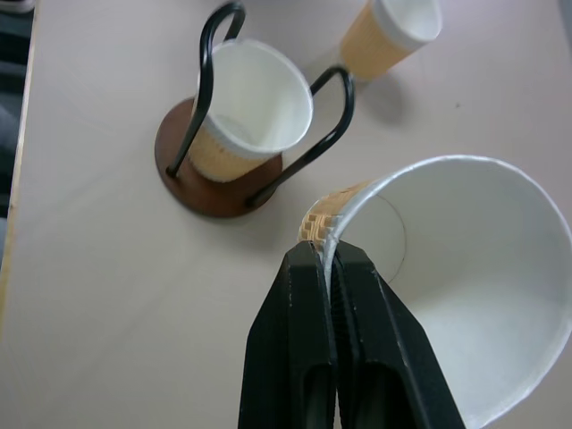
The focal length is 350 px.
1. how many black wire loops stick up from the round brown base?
there are two.
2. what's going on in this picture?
a dark gripper is holding a cup by its rim above a pale table, with another cup sitting in a round brown holder with black loops and a third cup standing nearby.
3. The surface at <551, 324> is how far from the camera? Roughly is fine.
~98 millimeters.
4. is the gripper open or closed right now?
it's closed on the rim of a cup.
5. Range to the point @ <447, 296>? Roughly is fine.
~132 millimeters.
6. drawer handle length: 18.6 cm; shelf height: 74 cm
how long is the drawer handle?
the drawer handle is 18.6 cm long.
